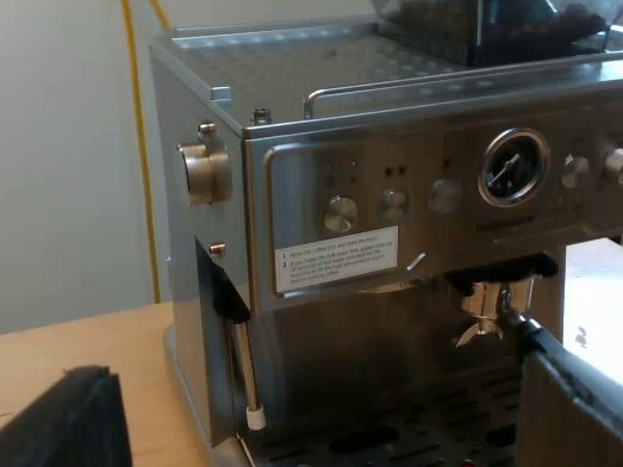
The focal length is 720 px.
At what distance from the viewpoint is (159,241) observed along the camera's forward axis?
51.97 inches

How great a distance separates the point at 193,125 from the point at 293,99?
8.2cm

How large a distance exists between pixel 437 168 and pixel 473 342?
27.4 cm

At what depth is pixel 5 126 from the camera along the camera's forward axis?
3.769ft

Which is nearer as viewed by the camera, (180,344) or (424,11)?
(424,11)

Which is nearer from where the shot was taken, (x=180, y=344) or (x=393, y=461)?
(x=393, y=461)

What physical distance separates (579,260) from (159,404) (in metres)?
0.554

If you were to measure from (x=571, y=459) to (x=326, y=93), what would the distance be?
0.260 m

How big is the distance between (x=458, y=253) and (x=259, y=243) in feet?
0.371

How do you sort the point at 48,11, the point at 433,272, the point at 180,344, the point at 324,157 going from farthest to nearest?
the point at 48,11 → the point at 180,344 → the point at 433,272 → the point at 324,157

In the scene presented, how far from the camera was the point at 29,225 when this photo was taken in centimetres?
121.4

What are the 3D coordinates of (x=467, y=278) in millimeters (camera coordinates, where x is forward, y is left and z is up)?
(480, -103, -30)

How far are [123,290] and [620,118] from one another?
1.071m

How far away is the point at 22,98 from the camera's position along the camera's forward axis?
114.3 centimetres

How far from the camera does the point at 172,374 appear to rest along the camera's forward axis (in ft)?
2.102

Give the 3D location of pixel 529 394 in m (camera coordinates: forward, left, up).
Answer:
(0.114, -0.034, -0.025)

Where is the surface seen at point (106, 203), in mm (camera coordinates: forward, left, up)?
(1250, 355, 53)

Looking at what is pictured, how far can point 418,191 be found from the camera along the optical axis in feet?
1.198

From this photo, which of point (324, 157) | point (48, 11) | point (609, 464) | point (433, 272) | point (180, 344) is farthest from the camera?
point (48, 11)

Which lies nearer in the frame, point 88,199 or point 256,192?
point 256,192

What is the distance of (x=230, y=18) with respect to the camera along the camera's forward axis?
1217 mm

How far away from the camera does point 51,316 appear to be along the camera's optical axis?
1289 mm

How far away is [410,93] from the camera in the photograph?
0.348 m
